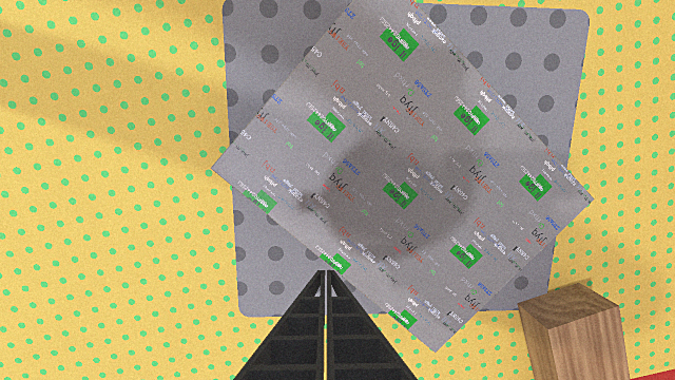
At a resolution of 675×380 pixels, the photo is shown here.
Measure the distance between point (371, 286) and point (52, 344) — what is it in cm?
26.8

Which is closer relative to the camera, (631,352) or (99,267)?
(99,267)

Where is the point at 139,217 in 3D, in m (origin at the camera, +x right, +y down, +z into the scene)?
(-0.153, 0.022, 0.229)

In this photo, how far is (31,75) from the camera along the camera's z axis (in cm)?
20.6

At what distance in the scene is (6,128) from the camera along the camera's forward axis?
21.2 cm

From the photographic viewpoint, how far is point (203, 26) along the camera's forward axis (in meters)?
0.207

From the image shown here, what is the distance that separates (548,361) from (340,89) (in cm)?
27.0

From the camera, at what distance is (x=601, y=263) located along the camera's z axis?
26.2 centimetres

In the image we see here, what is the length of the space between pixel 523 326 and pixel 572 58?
0.738 feet

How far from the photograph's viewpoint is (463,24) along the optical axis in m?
0.215

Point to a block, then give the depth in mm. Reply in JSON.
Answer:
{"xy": [574, 336], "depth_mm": 228}

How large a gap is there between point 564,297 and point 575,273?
0.090 ft

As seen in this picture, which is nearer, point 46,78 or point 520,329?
point 46,78

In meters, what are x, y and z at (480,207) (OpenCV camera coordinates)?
(0.102, 0.012, 0.212)

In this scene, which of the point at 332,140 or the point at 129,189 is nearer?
the point at 332,140

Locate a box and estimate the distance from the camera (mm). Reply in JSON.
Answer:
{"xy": [403, 169], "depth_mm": 203}

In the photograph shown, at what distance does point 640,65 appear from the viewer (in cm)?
23.1

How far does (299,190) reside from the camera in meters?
0.201

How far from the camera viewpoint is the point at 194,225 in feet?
0.765
